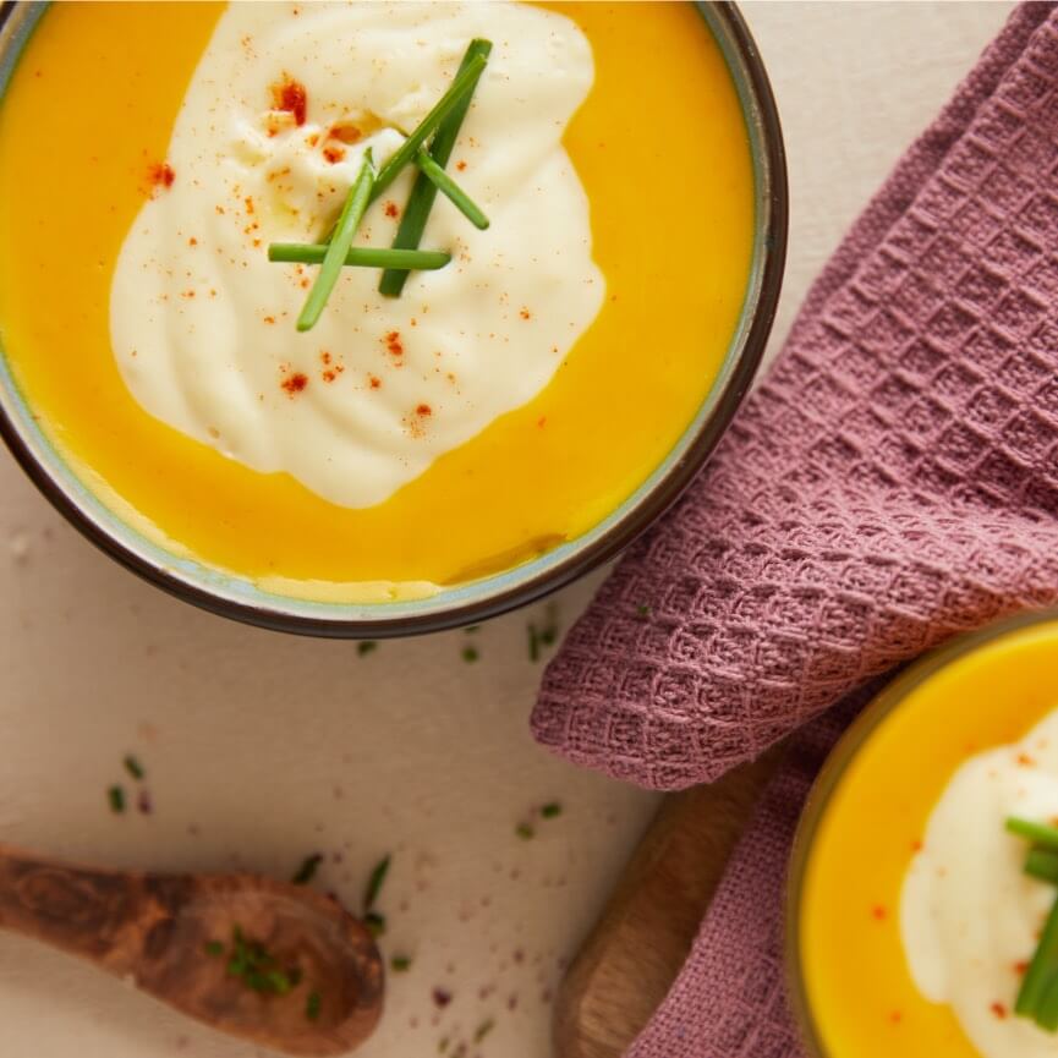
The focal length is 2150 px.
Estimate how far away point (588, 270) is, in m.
0.329
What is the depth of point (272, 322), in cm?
32.8
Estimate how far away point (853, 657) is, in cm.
35.1
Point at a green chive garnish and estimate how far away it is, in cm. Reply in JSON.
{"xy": [422, 181], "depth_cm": 32.5}
